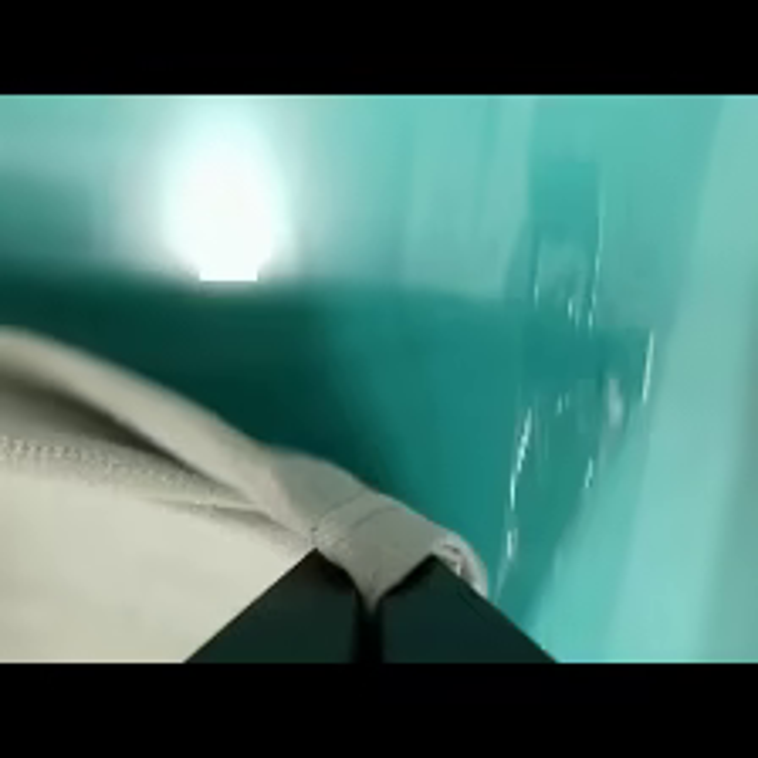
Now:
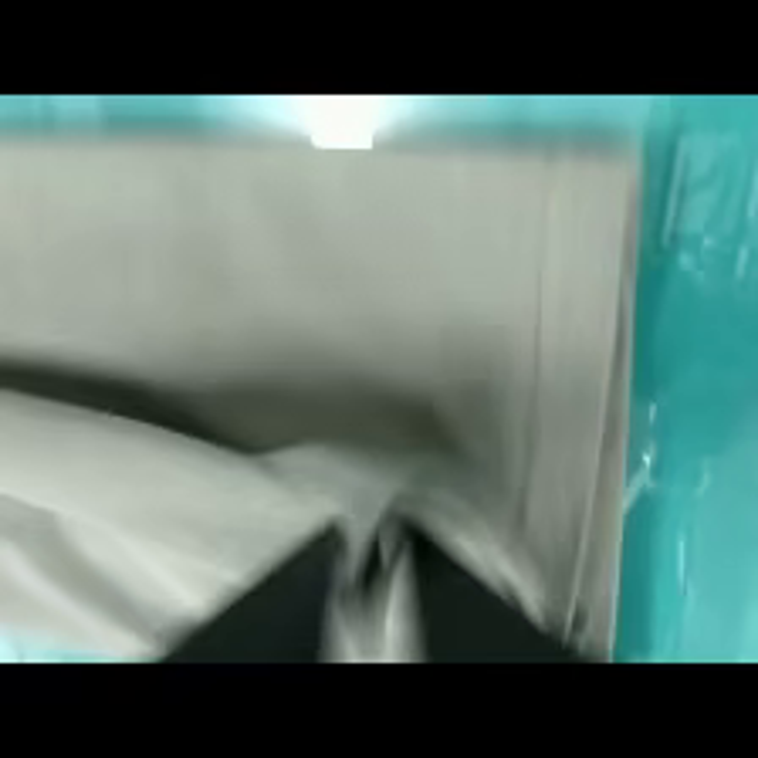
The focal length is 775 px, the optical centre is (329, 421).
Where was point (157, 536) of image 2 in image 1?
out of view
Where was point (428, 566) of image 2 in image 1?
on the gripper
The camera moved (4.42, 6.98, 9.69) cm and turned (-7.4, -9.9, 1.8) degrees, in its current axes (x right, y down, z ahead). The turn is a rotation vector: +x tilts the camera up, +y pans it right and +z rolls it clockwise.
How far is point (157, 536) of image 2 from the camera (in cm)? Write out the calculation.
Same point in image 1: out of view, so can't triangulate
Depth ≈ 25.4 cm
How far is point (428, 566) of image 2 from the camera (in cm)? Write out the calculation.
Same point in image 1: it moves with the camera, so can't triangulate
Depth ≈ 13.4 cm
